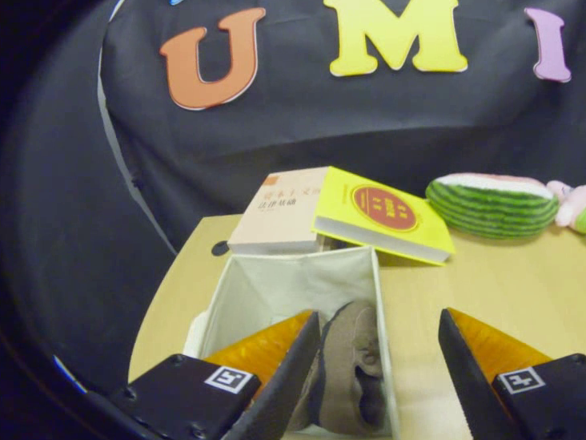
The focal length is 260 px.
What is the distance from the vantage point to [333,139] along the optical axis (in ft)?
2.069

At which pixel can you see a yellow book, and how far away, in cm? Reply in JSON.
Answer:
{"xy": [384, 215], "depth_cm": 42.4}

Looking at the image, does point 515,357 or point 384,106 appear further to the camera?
point 384,106

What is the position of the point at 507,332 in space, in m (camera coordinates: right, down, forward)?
(0.300, 0.207, 0.250)

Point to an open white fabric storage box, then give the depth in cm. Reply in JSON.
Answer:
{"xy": [276, 284], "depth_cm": 33.7}

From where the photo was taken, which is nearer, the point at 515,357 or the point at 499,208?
the point at 515,357

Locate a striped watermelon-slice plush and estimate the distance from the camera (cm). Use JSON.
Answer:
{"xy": [492, 204], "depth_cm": 35.7}

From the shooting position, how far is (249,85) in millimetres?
608

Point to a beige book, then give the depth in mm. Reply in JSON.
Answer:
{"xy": [276, 212], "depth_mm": 484}

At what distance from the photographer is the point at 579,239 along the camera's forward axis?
0.307m

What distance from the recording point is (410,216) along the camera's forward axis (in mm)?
440

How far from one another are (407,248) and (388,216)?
7.1 centimetres

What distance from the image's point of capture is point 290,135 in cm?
65.5

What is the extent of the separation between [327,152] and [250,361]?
0.627m

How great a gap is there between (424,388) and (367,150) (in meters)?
0.609

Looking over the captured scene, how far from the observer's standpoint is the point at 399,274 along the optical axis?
0.434 meters

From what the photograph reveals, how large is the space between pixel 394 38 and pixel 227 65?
0.455 m

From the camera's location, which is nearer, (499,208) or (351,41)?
(499,208)

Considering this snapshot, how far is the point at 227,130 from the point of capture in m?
0.689

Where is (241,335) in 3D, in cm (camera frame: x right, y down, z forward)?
(-7.7, 16.2, 29.3)

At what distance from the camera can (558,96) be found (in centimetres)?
34.3

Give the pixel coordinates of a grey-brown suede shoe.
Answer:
(350, 377)

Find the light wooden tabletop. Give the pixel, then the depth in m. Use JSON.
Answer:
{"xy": [540, 296], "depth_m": 0.269}
